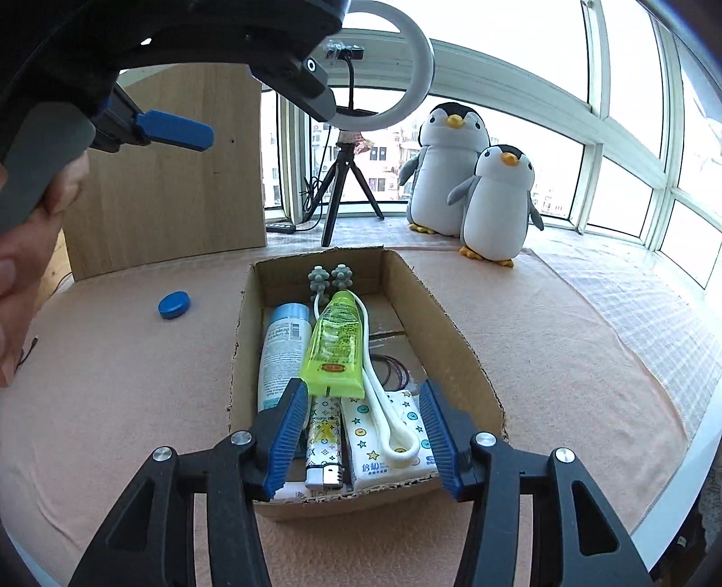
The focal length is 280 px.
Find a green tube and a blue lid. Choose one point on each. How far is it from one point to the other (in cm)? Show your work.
Green tube: at (332, 365), depth ≈ 19.1 cm
Blue lid: at (176, 302), depth ≈ 32.0 cm
Difference across the image ≈ 23.8 cm
Depth difference = 32.0 − 19.1 = 12.9 cm
Total distance = √(difference across the image² + depth difference²) = √(23.8² + 12.9²) = 27.1 cm
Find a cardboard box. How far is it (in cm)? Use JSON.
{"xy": [414, 327], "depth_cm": 27.7}
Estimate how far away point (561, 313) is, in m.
0.34
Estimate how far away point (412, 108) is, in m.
0.33
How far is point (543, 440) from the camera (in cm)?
19.1
